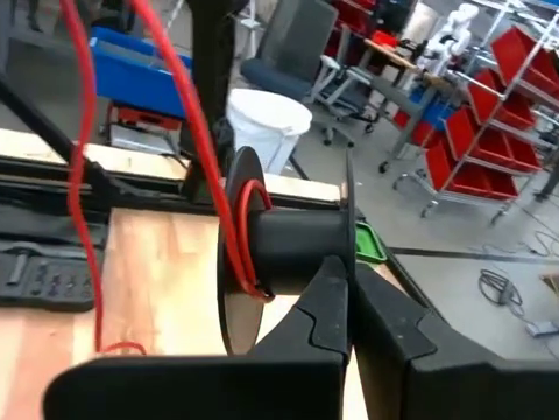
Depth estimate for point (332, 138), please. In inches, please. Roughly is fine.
roughly 147 in

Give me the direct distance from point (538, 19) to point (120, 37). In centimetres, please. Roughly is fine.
roughly 298 cm

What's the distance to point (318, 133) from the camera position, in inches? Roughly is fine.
roughly 151 in

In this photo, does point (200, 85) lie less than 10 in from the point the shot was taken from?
no

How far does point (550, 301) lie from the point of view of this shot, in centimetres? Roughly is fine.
roughly 268 cm

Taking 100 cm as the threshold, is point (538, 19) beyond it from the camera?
yes

